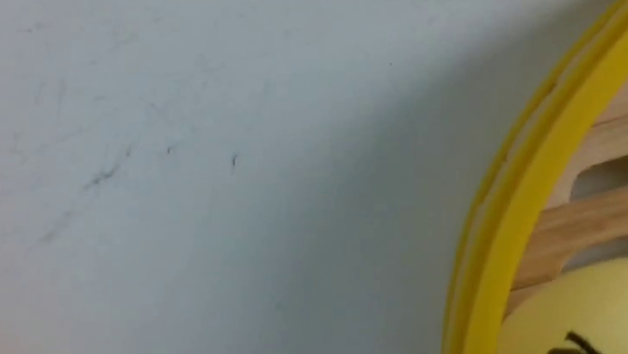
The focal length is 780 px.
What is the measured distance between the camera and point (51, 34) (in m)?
0.205

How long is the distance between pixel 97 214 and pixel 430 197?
8.6 cm

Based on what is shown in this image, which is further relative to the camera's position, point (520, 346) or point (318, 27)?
point (318, 27)

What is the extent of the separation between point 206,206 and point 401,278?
5.3 cm

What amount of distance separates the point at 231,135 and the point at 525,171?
9.3 cm

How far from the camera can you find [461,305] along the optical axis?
132 millimetres

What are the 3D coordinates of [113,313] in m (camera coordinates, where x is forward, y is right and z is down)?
(0.205, -0.052, 0.036)

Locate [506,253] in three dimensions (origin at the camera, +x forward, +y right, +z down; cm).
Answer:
(12.5, 3.1, 1.3)

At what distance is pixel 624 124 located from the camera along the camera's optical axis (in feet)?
0.503

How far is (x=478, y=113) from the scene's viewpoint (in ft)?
0.612

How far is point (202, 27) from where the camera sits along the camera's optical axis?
0.198 metres

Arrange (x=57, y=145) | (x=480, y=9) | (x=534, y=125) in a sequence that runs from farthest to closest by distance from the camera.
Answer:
(x=57, y=145), (x=480, y=9), (x=534, y=125)

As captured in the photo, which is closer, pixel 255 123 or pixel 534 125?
pixel 534 125

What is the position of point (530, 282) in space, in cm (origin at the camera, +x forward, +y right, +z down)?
(16.0, 4.5, 2.2)

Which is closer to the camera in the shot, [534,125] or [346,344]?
[534,125]

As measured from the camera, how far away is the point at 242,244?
198 mm

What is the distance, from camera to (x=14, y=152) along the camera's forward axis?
20.8 cm

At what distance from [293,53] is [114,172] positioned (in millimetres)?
55

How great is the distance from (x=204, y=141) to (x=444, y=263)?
0.222 feet

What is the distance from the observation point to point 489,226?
0.128 m

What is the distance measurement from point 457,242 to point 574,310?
64 mm

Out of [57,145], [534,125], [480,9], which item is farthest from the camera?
[57,145]

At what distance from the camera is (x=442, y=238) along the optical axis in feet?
0.621
